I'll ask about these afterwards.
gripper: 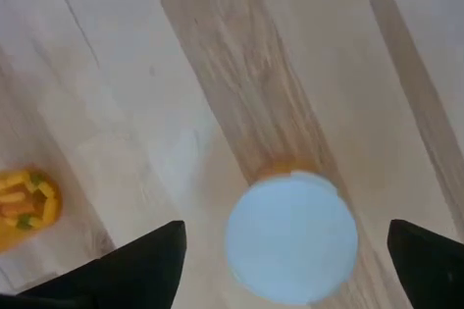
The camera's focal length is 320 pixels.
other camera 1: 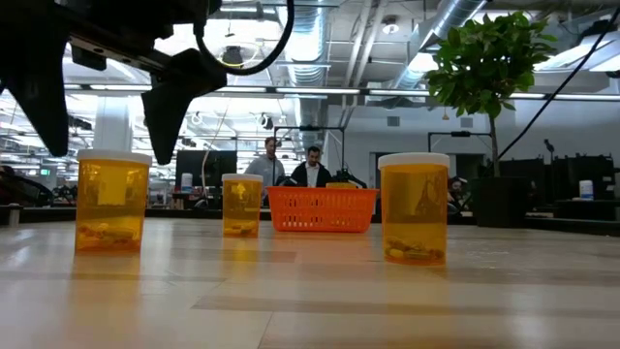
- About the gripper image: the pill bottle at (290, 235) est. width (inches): 1.8
